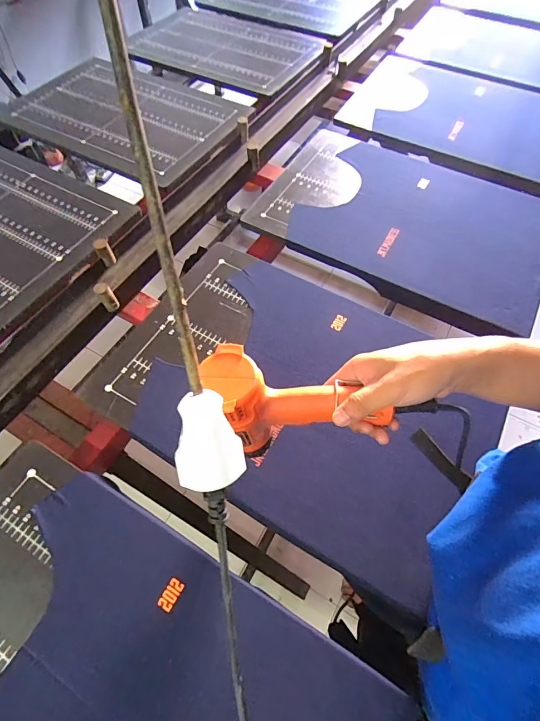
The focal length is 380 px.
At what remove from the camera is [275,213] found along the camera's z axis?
82.8 cm

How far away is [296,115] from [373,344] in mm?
826

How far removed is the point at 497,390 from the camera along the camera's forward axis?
350mm

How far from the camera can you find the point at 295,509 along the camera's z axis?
1.710 ft

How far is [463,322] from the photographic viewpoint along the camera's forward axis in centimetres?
71.0

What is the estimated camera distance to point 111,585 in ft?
1.544

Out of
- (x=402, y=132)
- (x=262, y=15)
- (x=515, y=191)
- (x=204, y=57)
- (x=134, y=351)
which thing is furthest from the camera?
(x=262, y=15)

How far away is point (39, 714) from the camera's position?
16.10 inches

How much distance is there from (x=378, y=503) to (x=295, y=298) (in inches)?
14.70

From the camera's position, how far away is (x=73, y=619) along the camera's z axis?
451 millimetres

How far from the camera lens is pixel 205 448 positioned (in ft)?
0.845

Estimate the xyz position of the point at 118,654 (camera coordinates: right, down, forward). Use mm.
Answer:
(-172, 335, 432)

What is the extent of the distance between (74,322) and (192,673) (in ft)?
1.810

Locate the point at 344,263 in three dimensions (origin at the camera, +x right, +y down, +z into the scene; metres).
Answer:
(0.150, -0.194, 0.749)

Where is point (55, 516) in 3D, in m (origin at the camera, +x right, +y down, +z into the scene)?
(-0.288, 0.209, 0.507)

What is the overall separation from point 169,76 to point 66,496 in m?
1.230

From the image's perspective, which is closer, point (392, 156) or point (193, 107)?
point (392, 156)

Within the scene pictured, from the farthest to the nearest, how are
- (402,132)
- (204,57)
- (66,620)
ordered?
(204,57) > (402,132) > (66,620)

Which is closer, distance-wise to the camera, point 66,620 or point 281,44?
point 66,620

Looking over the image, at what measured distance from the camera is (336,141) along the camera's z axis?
38.88 inches

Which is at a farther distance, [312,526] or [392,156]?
[392,156]

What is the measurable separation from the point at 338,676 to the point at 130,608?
0.256 meters

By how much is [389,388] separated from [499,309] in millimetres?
496
